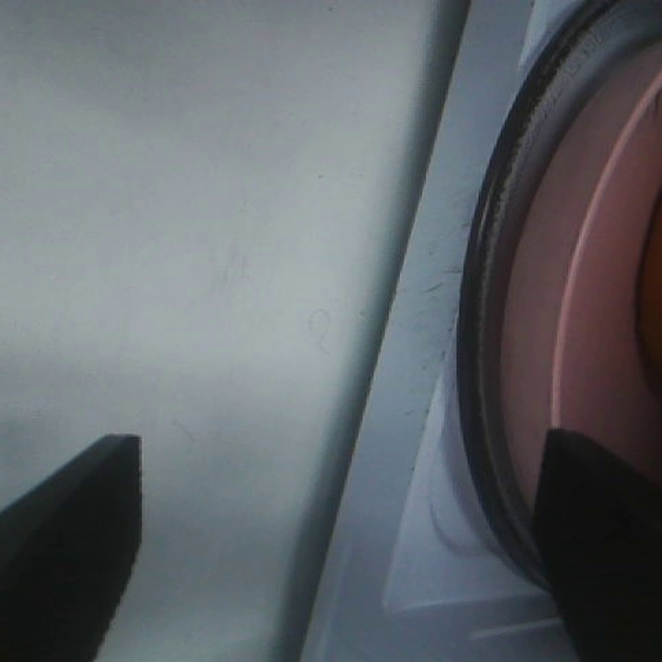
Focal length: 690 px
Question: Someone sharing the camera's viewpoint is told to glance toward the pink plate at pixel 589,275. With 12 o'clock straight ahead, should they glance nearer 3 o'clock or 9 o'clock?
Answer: 3 o'clock

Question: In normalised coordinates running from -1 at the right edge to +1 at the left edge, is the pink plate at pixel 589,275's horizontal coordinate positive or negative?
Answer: negative

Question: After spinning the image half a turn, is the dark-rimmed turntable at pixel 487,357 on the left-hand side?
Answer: yes

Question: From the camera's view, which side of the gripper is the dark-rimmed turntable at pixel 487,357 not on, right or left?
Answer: left

